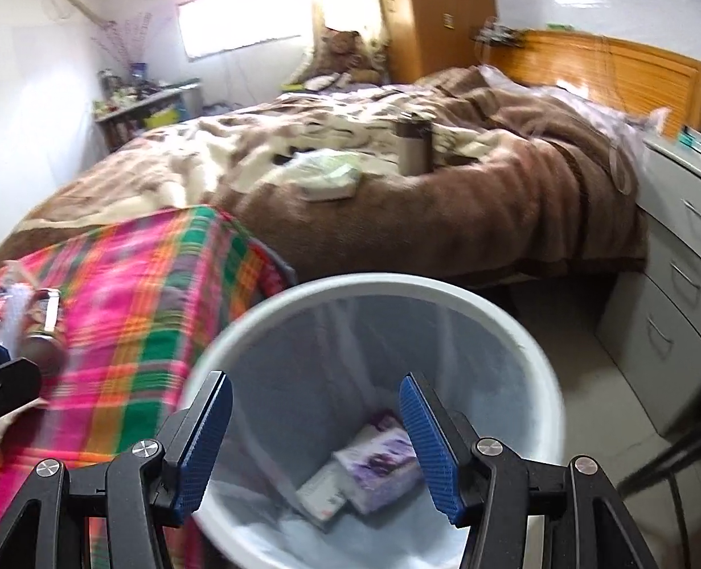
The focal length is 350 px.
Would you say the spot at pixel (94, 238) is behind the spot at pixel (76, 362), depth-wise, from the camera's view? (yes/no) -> yes
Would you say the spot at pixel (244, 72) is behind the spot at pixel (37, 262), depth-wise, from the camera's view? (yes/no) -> yes
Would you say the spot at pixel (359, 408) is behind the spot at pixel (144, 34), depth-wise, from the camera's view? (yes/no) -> no
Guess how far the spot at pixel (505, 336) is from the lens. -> Seen from the camera, the spot at pixel (505, 336) lies at a depth of 23.3cm.
